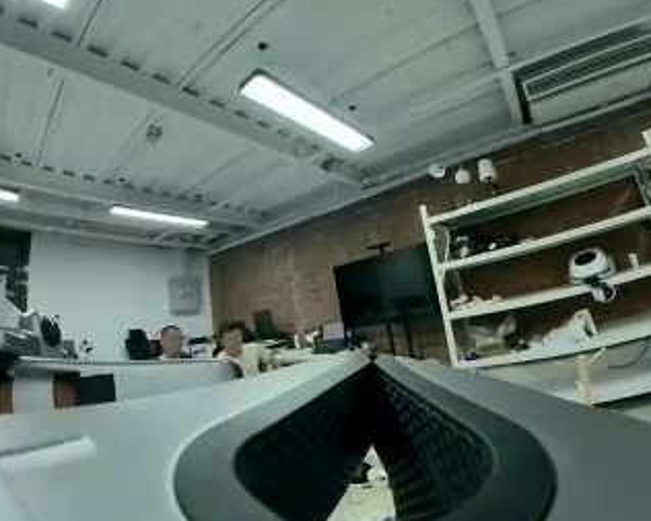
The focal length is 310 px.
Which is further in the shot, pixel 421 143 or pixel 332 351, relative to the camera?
pixel 332 351

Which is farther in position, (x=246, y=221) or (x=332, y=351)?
(x=246, y=221)

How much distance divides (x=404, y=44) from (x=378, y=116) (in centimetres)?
88.2

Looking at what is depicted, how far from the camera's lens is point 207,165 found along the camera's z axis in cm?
316.2

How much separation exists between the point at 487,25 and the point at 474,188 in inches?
70.13

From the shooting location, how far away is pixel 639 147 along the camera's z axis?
1818 mm

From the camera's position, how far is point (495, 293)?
2769 millimetres

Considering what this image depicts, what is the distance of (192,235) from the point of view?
536.1 centimetres

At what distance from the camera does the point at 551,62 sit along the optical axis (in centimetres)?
171.6

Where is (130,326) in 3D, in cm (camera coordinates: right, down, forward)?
(-313.4, 112.6, 479.7)

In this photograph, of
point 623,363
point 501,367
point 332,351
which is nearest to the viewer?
point 623,363

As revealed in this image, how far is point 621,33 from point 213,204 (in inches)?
194.11

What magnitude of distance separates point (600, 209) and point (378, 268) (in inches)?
87.83

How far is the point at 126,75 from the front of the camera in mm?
1639

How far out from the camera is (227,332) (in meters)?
2.711

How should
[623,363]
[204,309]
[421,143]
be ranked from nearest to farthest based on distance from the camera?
[623,363] → [421,143] → [204,309]

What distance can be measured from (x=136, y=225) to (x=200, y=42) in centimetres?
357.1

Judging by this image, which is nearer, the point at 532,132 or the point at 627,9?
the point at 627,9

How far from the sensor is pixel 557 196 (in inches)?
91.20

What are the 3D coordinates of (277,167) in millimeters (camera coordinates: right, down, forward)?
(-565, -1030, 3417)

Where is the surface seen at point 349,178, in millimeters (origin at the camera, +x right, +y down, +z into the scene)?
(262, -952, 3507)

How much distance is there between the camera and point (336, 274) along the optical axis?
347.6 cm

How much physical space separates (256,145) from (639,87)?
3520mm
